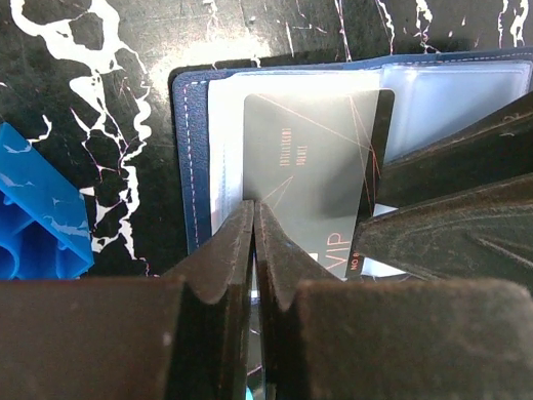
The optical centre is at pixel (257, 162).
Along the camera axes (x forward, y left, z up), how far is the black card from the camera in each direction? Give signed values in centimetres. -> (15.0, -2.1, 0.6)
